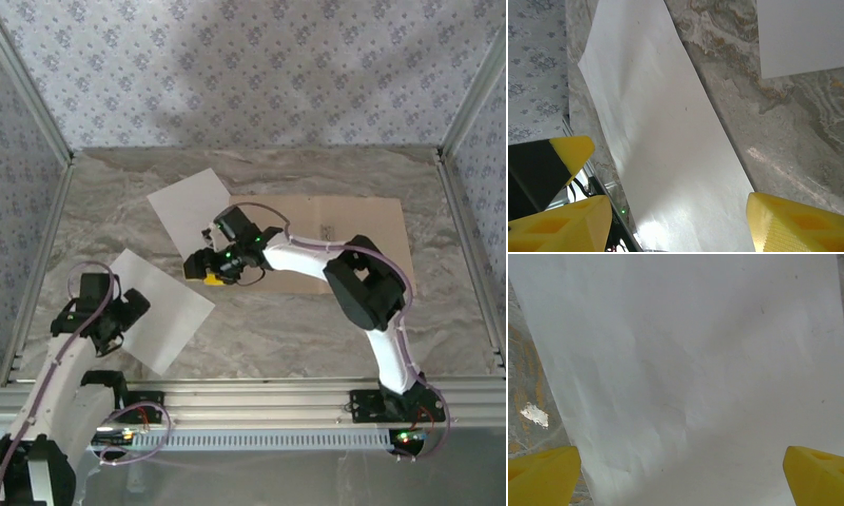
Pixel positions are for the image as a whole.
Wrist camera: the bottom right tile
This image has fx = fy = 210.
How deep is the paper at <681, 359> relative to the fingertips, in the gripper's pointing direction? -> Approx. 5.3cm.
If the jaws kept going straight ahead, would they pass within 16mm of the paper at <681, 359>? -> No.
